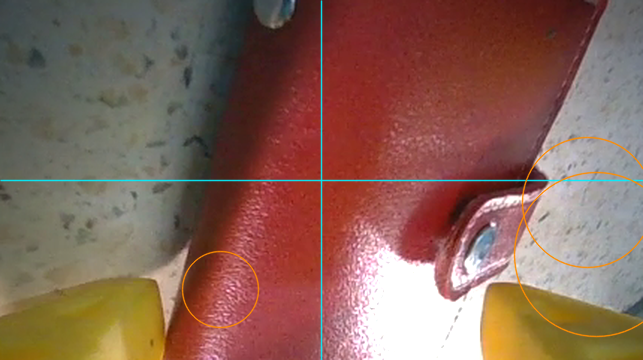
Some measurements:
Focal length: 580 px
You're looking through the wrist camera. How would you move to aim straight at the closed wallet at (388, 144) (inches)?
right by 0.4 inches and up by 1.1 inches
